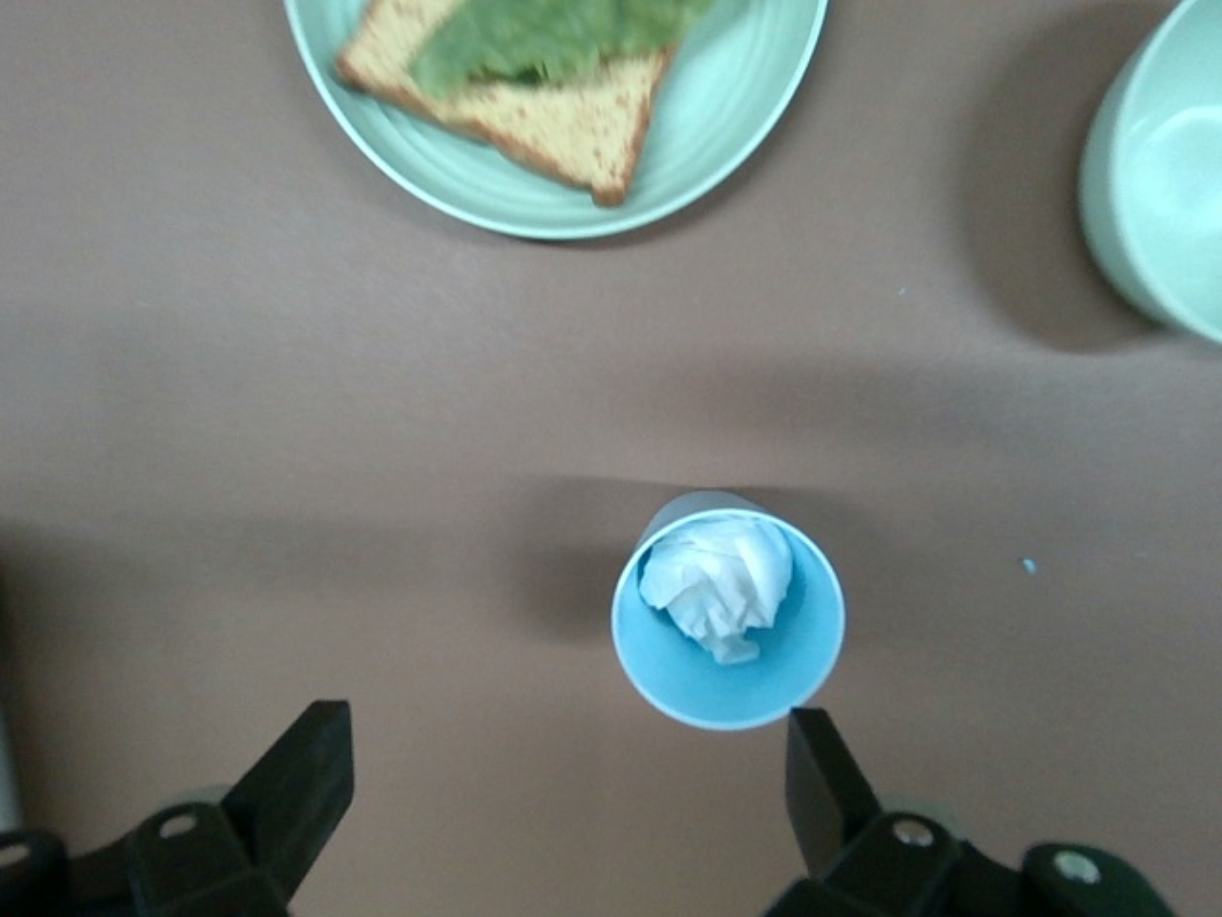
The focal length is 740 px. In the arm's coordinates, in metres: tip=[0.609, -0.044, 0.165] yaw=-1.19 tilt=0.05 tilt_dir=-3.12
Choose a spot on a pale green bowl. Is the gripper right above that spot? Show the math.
Pale green bowl: pixel (1169, 180)
Where the gripper would land: (600, 558)
Error right in the picture ≈ 0.225 m
Error up in the picture ≈ 0.153 m
Picture right, in the arm's axes = (cos(yaw), sin(yaw)) = (cos(-1.19), sin(-1.19)) = (0.372, -0.928)
Picture up, in the arm's axes = (-sin(yaw), cos(yaw)) = (0.928, 0.372)
Move = error right * picture right + error up * picture up = 0.225 * (0.372, -0.928) + 0.153 * (0.928, 0.372) = (0.226, -0.152) m
Target = tip + move = (0.609, -0.044) + (0.226, -0.152) = (0.835, -0.196) m
Distance to move = sqrt(0.226^2 + (-0.152)^2) = 0.272 m
Lined up (within 0.02 m)? 0.272 >= 0.02, so no
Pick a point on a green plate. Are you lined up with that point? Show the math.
Green plate: pixel (766, 115)
Where the gripper would land: (600, 558)
Error right in the picture ≈ 0.066 m
Error up in the picture ≈ 0.175 m
Picture right, in the arm's axes = (cos(yaw), sin(yaw)) = (cos(-1.19), sin(-1.19)) = (0.372, -0.928)
Picture up, in the arm's axes = (-sin(yaw), cos(yaw)) = (0.928, 0.372)
Move = error right * picture right + error up * picture up = 0.066 * (0.372, -0.928) + 0.175 * (0.928, 0.372) = (0.187, 0.004) m
Target = tip + move = (0.609, -0.044) + (0.187, 0.004) = (0.796, -0.040) m
Distance to move = sqrt(0.187^2 + 0.004^2) = 0.187 m
Lined up (within 0.02 m)? 0.187 >= 0.02, so no
